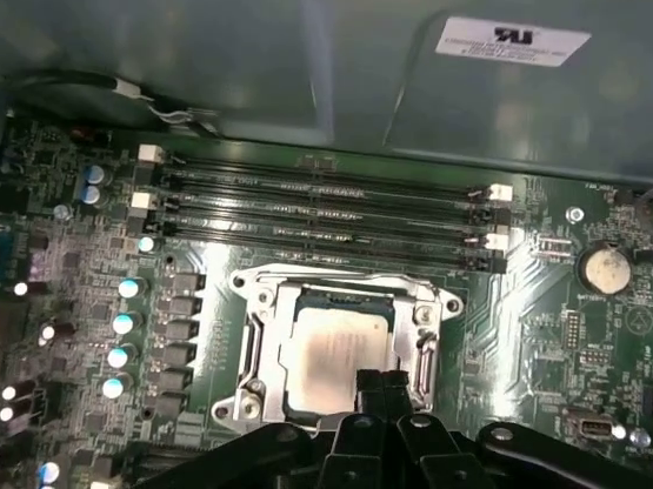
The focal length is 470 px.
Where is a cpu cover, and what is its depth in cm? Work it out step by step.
Pixel: (262, 340)
Opposite edges: (241, 346), (436, 364)
Apparent size = √((436 − 241)² + (364 − 346)²) = 196 px
True size ≈ 8.3 cm
Distance = focal length × true size / apparent size = 470 × 8.3 / 196 = 19.9 cm
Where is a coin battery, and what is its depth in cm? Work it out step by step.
Pixel: (606, 268)
Opposite edges: (585, 250), (624, 289)
Apparent size = √((624 − 585)² + (289 − 250)²) = 55 px
True size ≈ 2.3 cm
Distance = focal length × true size / apparent size = 470 × 2.3 / 55 = 19.7 cm
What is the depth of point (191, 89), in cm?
16.7
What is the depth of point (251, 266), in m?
0.205
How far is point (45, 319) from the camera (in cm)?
20.1
